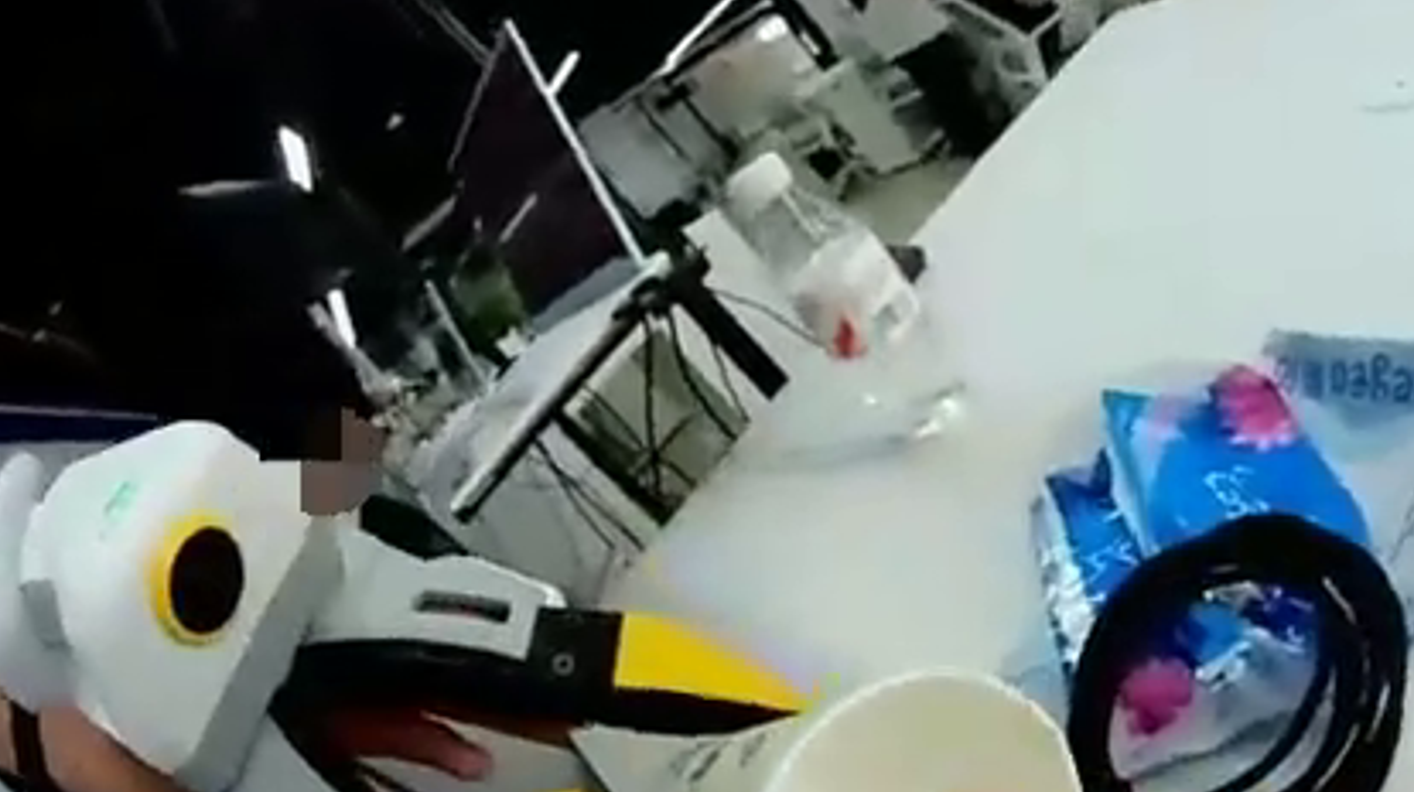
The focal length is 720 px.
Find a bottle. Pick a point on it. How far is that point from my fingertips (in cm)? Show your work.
Where the fingertips would meet: at (799, 758), depth: about 12.8 cm
Bottle: at (845, 281), depth: about 35.4 cm
Forward = object depth - fingertip depth = 35.4 - 12.8 = 22.6 cm
Right of the fingertips: about 4.2 cm
Down from the fingertips: about -14.8 cm
Straight-line distance = sqrt(forward^2 + right^2 + down^2) = sqrt(22.6^2 + 4.2^2 + (-14.8)^2) = 27.3 cm
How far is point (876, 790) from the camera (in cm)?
10.4
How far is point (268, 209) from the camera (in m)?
1.326
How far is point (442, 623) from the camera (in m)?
0.167
